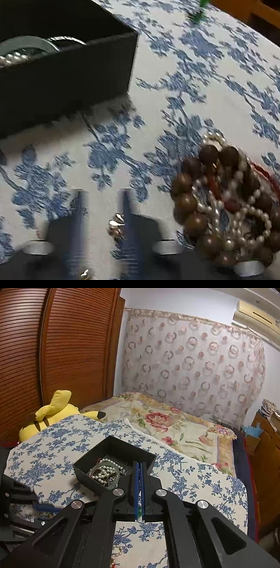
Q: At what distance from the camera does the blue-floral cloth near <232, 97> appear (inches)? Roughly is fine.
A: Approximately 10 inches
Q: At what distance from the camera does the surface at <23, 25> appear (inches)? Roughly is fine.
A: Approximately 9 inches
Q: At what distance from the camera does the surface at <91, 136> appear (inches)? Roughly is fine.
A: Approximately 7 inches
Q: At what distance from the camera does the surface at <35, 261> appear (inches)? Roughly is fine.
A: Approximately 3 inches
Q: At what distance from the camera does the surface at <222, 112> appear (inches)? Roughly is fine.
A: Approximately 9 inches
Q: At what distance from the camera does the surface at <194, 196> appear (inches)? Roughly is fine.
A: Approximately 6 inches
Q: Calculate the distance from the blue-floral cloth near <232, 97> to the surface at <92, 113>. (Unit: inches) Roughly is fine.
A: Approximately 5 inches
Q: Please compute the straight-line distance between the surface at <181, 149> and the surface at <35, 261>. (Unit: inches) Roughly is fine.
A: Approximately 5 inches
